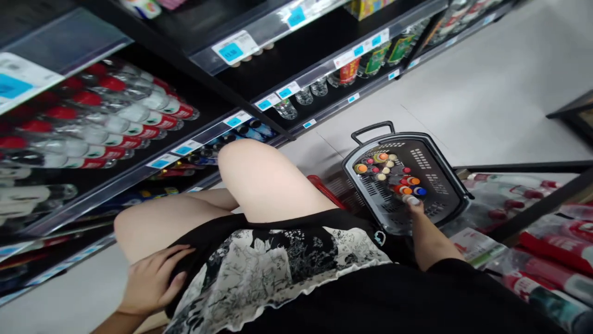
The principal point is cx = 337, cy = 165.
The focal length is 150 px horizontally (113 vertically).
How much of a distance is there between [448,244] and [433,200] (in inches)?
15.91

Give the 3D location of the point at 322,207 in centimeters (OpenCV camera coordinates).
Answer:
(-3.4, 13.2, 34.5)

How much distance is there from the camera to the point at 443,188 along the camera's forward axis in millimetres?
641

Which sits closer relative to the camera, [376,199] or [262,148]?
[262,148]

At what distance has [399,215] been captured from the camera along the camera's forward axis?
2.312 ft

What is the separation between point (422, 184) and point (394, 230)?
34.2 cm

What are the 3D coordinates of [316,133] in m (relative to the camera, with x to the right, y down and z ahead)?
(-0.134, -0.266, 0.936)

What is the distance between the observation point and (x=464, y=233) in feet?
1.432

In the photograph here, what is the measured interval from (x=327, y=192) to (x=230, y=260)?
0.521m

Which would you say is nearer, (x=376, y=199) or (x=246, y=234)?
(x=246, y=234)

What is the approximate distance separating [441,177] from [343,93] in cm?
75.3

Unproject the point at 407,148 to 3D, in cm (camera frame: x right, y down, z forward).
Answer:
(32.3, -10.3, 68.6)

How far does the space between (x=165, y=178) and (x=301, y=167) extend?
0.690 meters

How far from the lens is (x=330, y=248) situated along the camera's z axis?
264 millimetres

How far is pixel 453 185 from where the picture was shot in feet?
1.886

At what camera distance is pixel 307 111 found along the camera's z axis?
0.830 meters

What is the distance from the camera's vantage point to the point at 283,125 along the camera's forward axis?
2.683 ft

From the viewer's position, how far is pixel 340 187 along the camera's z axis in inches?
36.15

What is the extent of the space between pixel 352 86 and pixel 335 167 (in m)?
0.613

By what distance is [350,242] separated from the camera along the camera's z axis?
317mm
